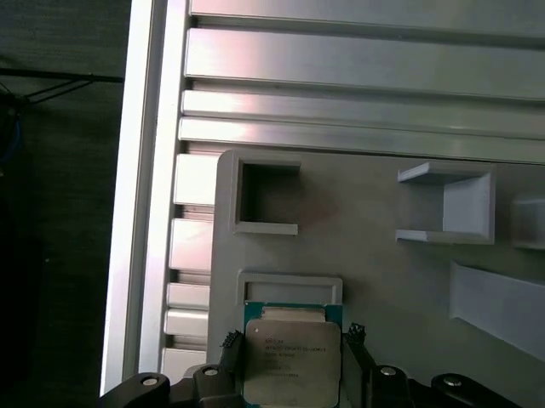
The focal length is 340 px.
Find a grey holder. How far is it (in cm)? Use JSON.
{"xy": [456, 204], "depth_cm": 18.4}
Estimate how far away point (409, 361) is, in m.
0.196
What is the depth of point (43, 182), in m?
1.067
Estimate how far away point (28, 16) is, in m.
1.099
